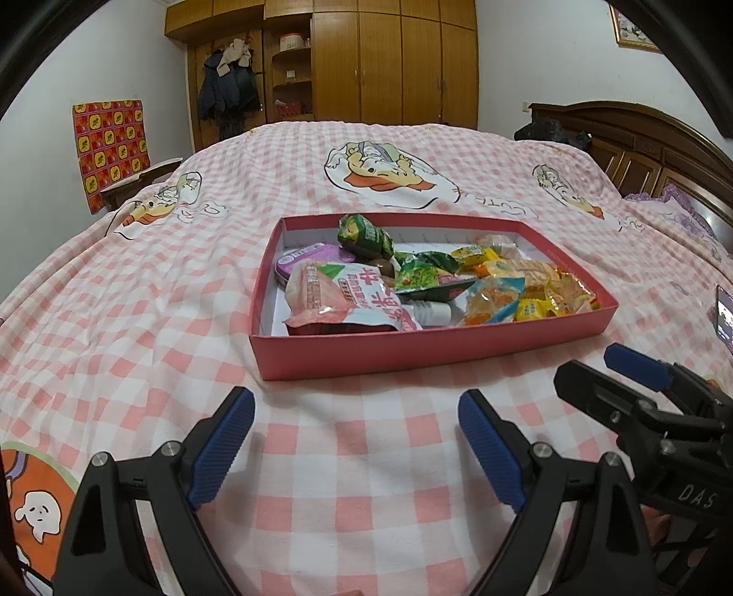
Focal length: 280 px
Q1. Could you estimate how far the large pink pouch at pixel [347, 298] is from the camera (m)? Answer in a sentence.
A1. From the lens, the large pink pouch at pixel [347, 298] is about 0.152 m away.

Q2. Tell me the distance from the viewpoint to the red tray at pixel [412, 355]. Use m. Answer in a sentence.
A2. Relative to the camera, the red tray at pixel [412, 355] sits at a depth of 0.142 m.

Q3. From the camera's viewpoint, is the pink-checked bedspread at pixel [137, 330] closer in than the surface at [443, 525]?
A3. no

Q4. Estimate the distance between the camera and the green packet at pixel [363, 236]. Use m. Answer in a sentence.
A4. Along the camera's viewing axis, the green packet at pixel [363, 236] is 0.217 m out.

